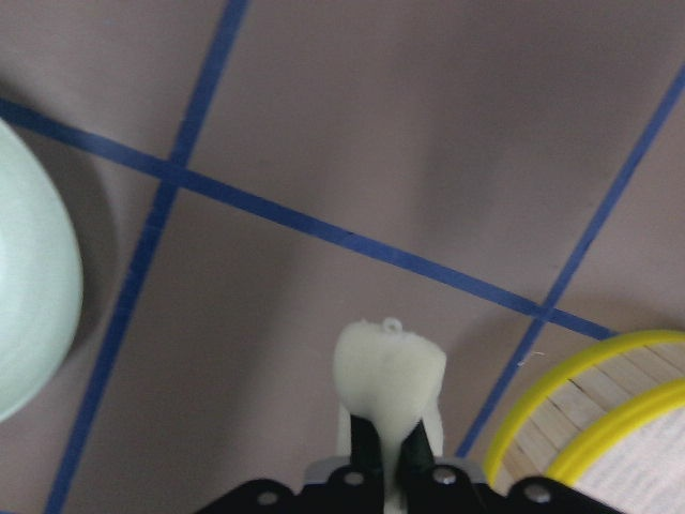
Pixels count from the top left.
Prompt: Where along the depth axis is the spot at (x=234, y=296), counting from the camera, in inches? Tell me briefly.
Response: From the lens, the spot at (x=234, y=296) is about 11.1 in away.

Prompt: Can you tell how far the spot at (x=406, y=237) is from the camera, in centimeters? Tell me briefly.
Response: Looking through the camera, the spot at (x=406, y=237) is about 28.7 cm away.

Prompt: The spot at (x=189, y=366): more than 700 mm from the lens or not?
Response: no

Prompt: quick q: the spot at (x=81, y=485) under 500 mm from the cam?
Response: yes

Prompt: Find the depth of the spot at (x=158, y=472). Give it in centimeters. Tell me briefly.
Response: From the lens, the spot at (x=158, y=472) is about 30.9 cm away.

